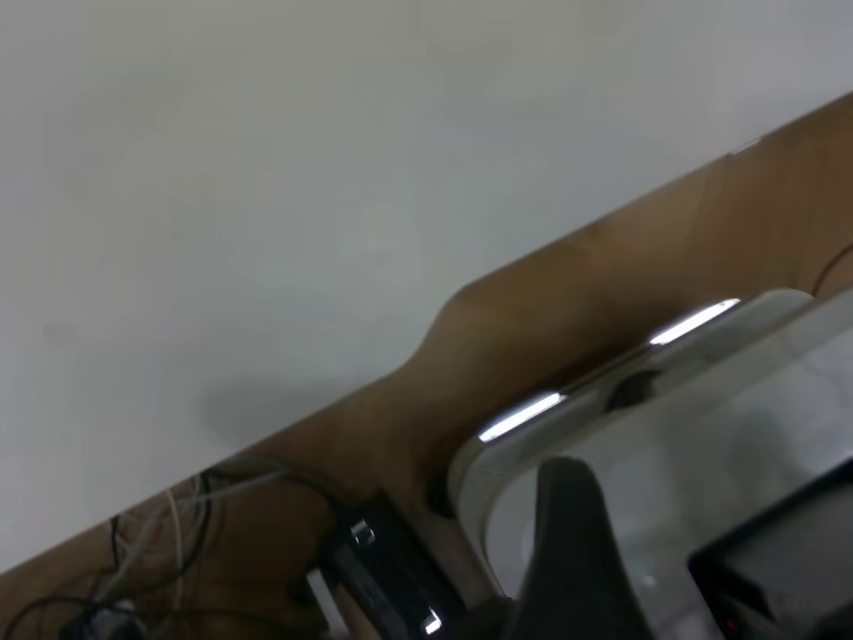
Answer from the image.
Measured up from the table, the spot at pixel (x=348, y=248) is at 0.0 cm.
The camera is 47.8 cm above the table.
